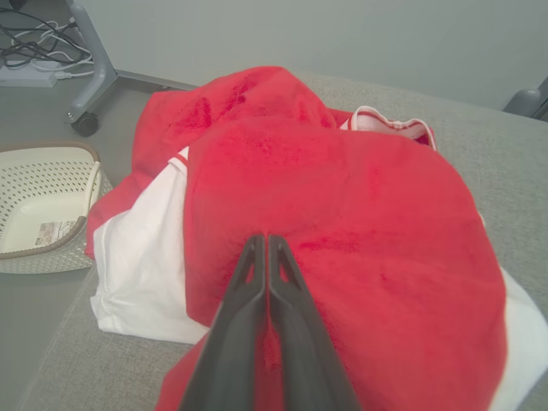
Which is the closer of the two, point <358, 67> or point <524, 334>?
point <524, 334>

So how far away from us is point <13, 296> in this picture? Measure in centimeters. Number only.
55.2

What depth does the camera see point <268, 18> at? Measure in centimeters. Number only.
55.1

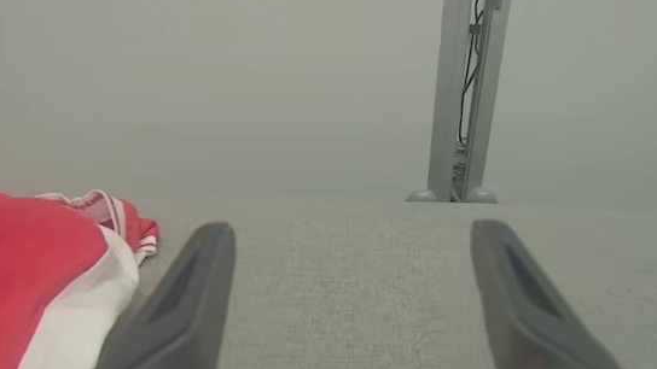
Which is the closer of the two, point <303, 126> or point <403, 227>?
point <403, 227>

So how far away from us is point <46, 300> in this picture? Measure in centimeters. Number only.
23.8

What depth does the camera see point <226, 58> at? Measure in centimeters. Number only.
68.1

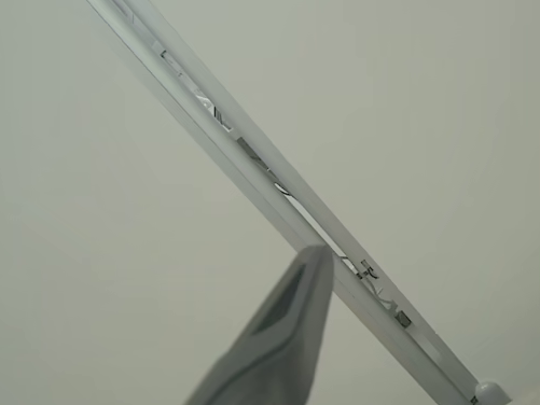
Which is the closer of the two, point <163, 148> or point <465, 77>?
point <465, 77>

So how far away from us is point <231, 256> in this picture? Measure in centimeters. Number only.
79.0

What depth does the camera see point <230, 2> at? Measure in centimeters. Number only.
68.5

